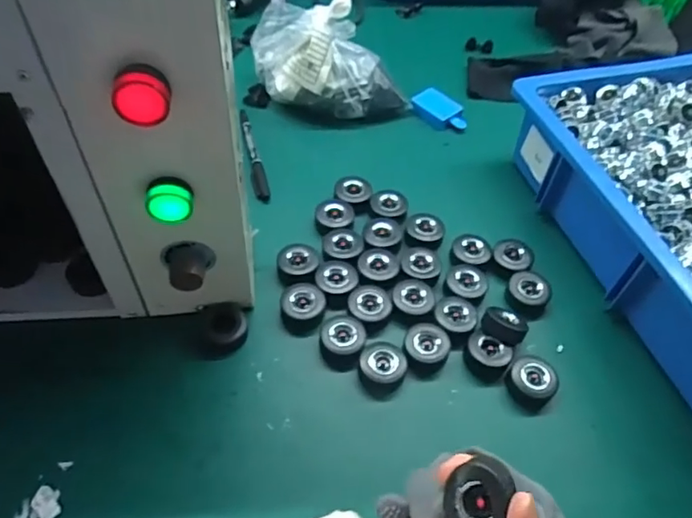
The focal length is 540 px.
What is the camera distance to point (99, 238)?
37.3cm

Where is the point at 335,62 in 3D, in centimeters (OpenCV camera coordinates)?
(-1.1, -21.1, 59.2)

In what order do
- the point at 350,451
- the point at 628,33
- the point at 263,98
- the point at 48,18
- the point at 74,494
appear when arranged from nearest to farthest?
the point at 48,18
the point at 74,494
the point at 350,451
the point at 263,98
the point at 628,33

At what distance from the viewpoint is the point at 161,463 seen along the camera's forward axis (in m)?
0.39

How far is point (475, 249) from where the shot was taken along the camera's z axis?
49.8 centimetres

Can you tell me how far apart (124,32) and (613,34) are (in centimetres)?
64.4

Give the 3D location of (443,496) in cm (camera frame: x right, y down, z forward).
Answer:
(5.0, 12.1, 27.4)

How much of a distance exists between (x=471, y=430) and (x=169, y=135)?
0.984 ft

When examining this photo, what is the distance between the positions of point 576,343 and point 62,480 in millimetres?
403

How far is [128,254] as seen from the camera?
388 millimetres

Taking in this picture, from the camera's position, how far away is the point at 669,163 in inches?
19.30

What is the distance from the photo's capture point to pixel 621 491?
0.40m

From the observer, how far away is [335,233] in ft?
1.64

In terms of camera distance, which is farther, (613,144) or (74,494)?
(613,144)

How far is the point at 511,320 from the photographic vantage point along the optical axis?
449mm

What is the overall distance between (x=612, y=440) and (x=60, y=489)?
401 mm

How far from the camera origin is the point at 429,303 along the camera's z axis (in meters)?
0.46

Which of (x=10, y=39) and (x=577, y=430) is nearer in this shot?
(x=10, y=39)

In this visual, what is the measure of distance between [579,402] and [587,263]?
0.451ft

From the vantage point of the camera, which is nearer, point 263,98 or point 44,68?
point 44,68

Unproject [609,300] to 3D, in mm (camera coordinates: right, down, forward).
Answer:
(227, 36, 467)

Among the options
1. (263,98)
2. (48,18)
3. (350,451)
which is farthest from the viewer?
(263,98)
